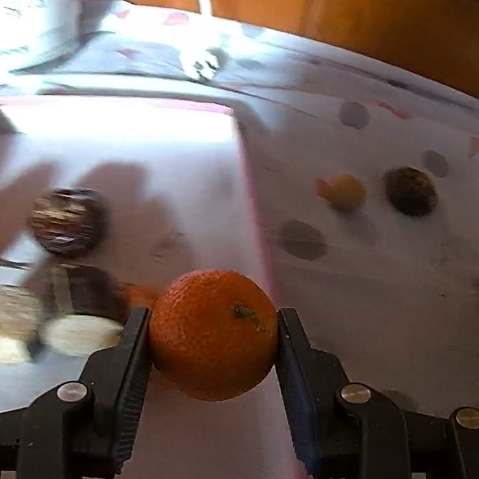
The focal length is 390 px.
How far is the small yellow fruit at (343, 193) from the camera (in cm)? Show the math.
Real size: about 3.2 cm
Opposite edges: (322, 198), (365, 189)
Size in the image = sqrt((365 - 322)^2 + (198 - 189)^2) = 44 px
Distance from the camera = focal length * real size / size in the image = 390 * 3.2 / 44 = 28.4 cm
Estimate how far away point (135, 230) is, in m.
0.222
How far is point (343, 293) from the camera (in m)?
0.216
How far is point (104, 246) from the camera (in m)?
0.211
